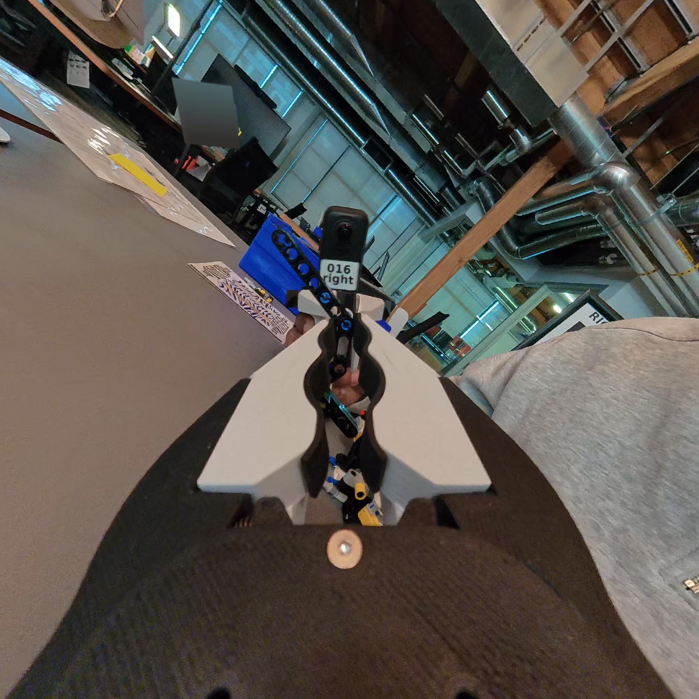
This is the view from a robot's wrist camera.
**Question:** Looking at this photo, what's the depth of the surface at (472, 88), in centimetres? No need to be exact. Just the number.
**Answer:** 327

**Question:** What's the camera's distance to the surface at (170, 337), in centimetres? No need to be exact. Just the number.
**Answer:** 22

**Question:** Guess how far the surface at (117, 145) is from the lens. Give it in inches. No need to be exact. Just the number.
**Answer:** 20

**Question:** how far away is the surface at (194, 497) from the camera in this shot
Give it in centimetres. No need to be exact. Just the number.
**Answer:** 6

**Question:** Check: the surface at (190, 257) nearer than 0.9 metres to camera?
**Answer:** Yes.

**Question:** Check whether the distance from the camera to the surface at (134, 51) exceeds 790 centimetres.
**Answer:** No.

